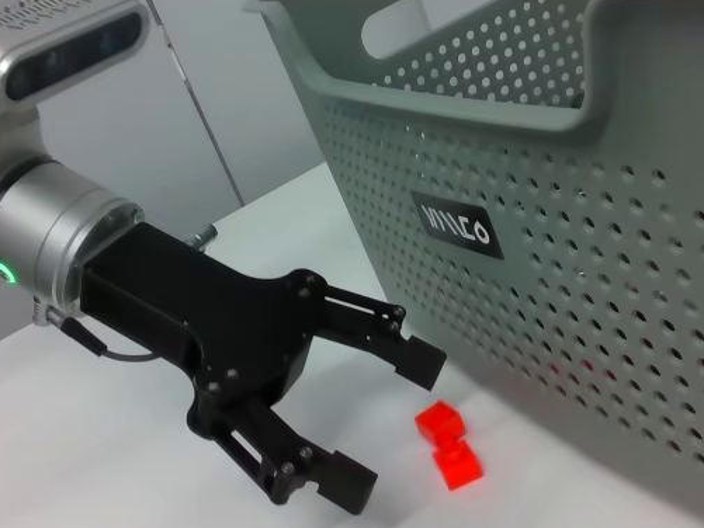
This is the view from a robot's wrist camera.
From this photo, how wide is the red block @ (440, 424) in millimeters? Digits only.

18

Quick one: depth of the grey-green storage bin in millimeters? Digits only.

272

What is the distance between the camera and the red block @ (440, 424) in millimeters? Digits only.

376

